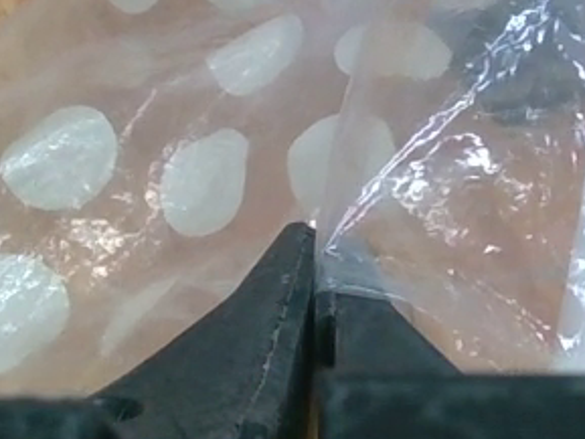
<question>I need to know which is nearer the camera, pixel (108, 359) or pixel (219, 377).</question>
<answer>pixel (219, 377)</answer>
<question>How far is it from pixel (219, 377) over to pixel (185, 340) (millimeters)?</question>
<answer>12 millimeters</answer>
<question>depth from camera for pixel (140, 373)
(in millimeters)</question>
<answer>89 millimeters</answer>
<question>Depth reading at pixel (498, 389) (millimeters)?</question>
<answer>34 millimeters</answer>
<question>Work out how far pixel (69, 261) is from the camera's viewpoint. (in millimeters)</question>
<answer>222 millimeters</answer>
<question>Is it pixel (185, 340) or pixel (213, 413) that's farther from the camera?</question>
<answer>pixel (185, 340)</answer>
